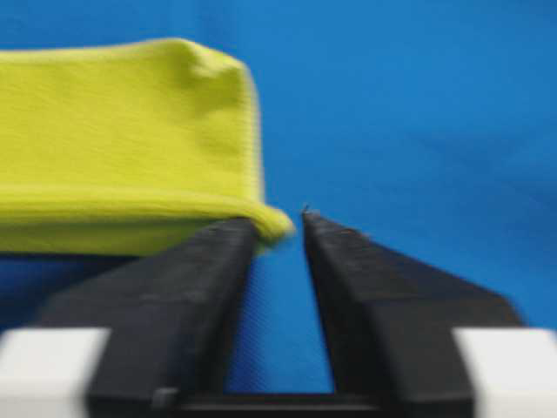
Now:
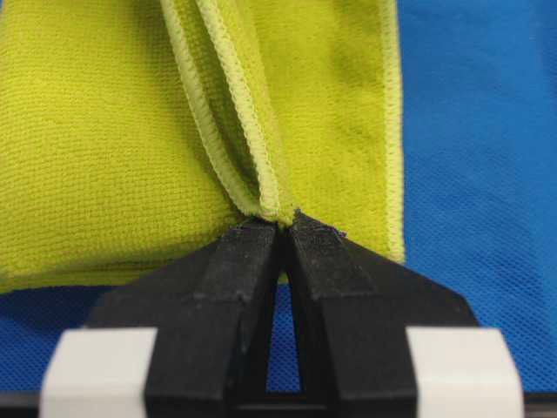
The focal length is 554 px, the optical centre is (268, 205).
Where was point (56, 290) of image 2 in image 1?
out of view
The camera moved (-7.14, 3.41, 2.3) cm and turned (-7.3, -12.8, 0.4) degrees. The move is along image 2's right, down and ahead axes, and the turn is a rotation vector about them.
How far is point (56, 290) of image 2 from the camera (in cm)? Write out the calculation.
Match in image 1: out of view, so can't triangulate
Depth ≈ 19.2 cm
